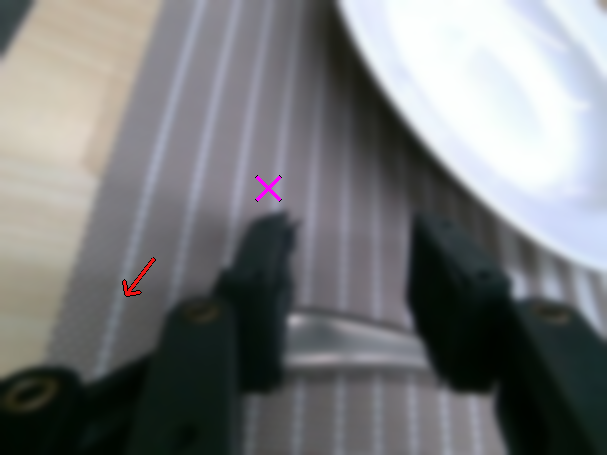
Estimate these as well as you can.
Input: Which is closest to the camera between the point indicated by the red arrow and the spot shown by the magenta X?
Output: the point indicated by the red arrow
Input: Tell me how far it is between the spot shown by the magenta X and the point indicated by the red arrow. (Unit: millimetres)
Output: 54 millimetres
